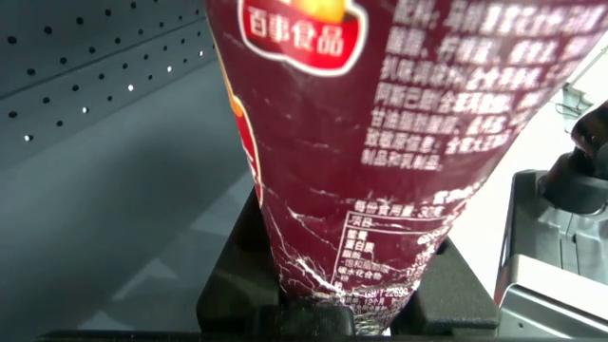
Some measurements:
From where the picture was taken, point (180, 57) is about 35 cm away.
In this image, the depth of point (170, 102) is roughly 34 cm.
Relative to the camera, point (203, 194) sits at a depth of 27 cm.
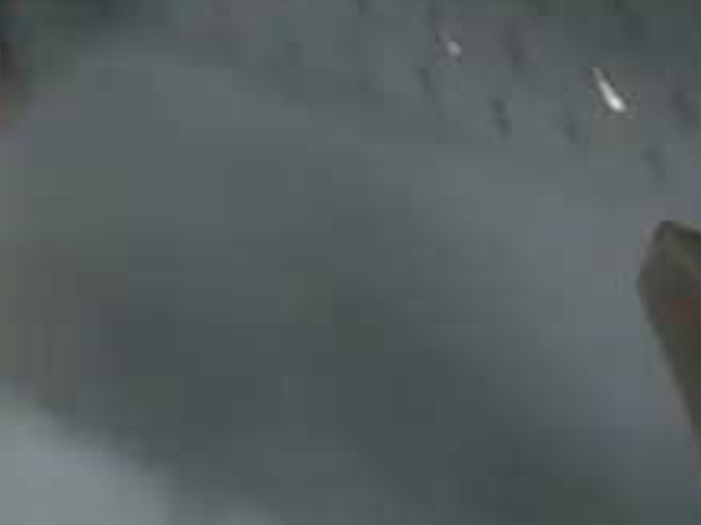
From where the picture was taken, point (62, 68) is about 39 cm away.
In this image, the depth of point (296, 206) is roughly 37 cm.
Relative to the camera, point (72, 251) sits at a depth of 35 cm.
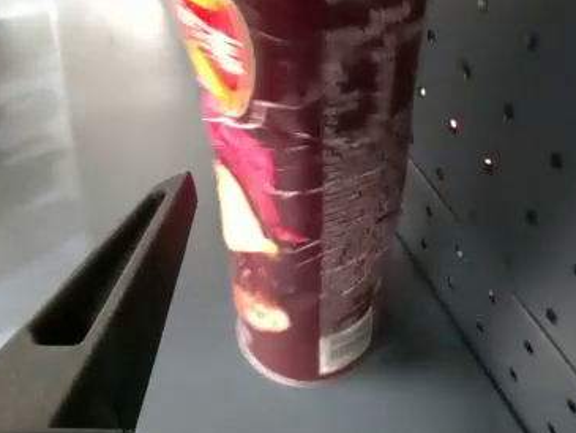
From where the picture was taken, point (125, 52) is about 44 cm away.
In this image, the depth of point (250, 111) is roughly 14 cm.
Relative to the camera, point (507, 75) sits at a depth of 17 cm.
